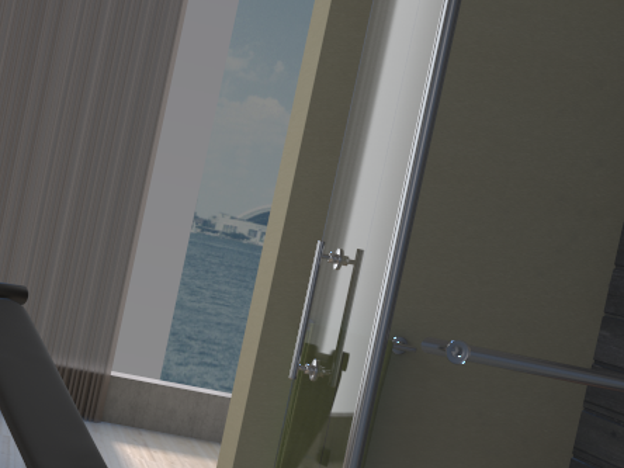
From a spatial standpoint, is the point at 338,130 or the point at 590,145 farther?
the point at 338,130

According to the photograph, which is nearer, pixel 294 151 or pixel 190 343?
pixel 294 151

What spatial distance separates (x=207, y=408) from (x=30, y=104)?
6.30ft

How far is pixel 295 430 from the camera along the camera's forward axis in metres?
2.68

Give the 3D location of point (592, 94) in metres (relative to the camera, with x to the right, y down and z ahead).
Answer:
(0.52, -0.26, 2.37)

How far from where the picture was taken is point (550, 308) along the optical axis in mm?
2363

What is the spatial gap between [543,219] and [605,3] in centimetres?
41

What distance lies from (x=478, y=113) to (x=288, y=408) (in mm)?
844

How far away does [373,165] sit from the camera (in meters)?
2.54

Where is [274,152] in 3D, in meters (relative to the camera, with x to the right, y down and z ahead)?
(-1.13, -2.43, 37.44)

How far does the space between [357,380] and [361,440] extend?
11 centimetres

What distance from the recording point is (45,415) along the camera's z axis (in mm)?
4639

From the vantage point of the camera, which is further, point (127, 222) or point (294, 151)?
point (127, 222)

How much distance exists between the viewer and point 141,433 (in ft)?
21.8

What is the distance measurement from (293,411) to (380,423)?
48cm

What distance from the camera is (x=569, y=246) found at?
237 cm

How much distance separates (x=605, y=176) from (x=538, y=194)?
0.44 ft

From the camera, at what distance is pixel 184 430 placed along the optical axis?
6.86 meters

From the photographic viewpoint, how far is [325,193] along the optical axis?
10.3ft

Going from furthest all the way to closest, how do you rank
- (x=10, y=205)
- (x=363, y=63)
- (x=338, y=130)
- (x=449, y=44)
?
(x=10, y=205), (x=338, y=130), (x=363, y=63), (x=449, y=44)

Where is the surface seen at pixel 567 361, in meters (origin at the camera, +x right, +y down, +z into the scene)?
(0.48, 0.24, 2.37)

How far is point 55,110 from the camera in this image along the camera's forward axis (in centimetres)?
660

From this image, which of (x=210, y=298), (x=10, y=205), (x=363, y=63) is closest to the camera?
(x=363, y=63)
